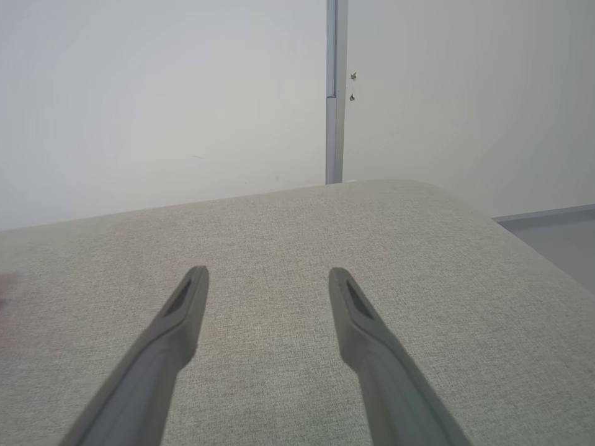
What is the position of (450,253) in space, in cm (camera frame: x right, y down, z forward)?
(14.8, 3.0, 31.9)

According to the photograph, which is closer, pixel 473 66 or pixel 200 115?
pixel 200 115

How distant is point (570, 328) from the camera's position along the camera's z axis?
243 mm

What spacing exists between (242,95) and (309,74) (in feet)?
0.41

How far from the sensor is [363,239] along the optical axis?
0.34 m

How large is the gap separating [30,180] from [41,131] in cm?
10.0

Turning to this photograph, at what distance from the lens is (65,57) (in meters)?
0.44

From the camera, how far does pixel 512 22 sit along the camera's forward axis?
26.37 inches

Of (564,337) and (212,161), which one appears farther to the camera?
(212,161)

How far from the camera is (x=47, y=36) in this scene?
0.42 meters

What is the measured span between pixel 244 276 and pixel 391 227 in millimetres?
177

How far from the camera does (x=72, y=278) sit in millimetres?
280

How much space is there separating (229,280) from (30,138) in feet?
1.60

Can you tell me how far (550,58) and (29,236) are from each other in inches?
41.63

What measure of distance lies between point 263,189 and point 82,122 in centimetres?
34.7

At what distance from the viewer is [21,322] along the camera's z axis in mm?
236

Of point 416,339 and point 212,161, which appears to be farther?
point 212,161

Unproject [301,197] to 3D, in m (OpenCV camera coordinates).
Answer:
(0.005, -0.035, 0.432)

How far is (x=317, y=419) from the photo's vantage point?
187 millimetres

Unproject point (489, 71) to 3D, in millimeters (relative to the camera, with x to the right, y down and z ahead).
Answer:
(416, -332, 707)

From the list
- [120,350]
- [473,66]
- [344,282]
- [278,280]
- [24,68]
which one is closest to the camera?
[344,282]

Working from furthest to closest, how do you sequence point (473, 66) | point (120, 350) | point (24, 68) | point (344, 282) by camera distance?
point (473, 66)
point (24, 68)
point (120, 350)
point (344, 282)

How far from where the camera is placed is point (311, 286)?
0.901 ft
